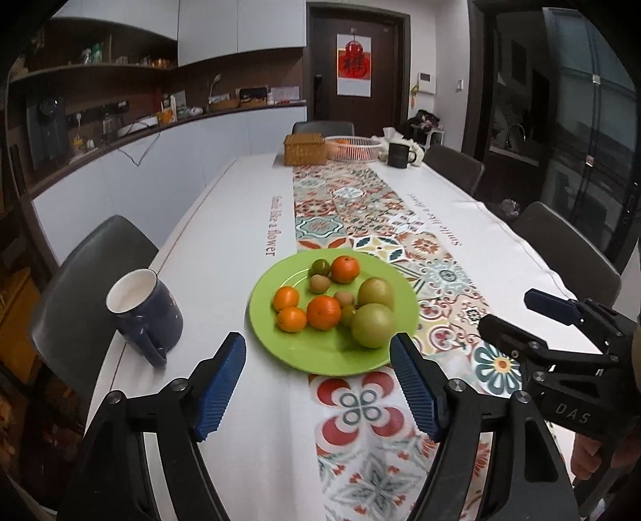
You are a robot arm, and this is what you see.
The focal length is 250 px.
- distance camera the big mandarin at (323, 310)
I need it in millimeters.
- about 276 mm
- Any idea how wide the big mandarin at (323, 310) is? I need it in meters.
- about 0.039 m
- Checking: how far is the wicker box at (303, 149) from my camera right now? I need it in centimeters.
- about 83.0 cm
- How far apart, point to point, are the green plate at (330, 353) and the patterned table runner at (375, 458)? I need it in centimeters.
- about 12.5 cm
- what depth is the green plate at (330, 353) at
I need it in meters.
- about 0.259 m
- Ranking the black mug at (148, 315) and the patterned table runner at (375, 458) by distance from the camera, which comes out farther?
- the black mug
